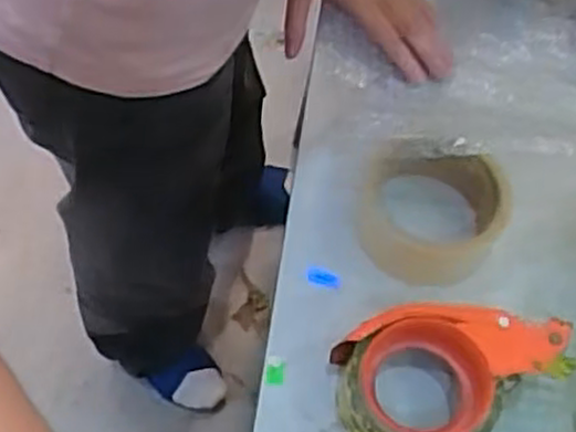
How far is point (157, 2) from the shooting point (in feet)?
1.698

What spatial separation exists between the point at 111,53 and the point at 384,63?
0.237 meters

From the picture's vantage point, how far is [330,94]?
674 millimetres

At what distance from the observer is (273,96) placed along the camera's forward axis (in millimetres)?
1609

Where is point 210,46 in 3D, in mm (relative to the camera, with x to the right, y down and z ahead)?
(-54, -116, 586)

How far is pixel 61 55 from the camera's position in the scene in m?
0.551

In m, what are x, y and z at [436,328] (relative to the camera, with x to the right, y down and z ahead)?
(0.092, 0.071, 0.526)

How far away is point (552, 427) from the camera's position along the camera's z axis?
0.571 m

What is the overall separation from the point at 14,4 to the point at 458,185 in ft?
1.106

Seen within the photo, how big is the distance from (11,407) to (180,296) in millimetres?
682

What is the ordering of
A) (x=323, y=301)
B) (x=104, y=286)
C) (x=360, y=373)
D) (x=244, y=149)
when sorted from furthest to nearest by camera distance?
1. (x=244, y=149)
2. (x=104, y=286)
3. (x=323, y=301)
4. (x=360, y=373)

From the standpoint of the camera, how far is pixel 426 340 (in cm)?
52.8

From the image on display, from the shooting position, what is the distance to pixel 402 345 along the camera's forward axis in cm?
53.4

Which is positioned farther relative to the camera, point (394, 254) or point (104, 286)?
point (104, 286)

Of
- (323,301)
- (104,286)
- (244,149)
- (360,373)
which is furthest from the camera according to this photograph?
(244,149)

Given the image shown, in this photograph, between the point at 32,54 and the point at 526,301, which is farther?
the point at 526,301

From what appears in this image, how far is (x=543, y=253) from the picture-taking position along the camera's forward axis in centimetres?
63.2

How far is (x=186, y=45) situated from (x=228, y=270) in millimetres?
835

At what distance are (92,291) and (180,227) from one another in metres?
0.251

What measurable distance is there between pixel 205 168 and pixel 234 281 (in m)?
0.682

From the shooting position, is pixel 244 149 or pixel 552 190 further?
pixel 244 149

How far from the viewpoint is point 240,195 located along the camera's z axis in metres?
1.313

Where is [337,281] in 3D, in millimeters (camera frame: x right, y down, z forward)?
(35, 47, 604)
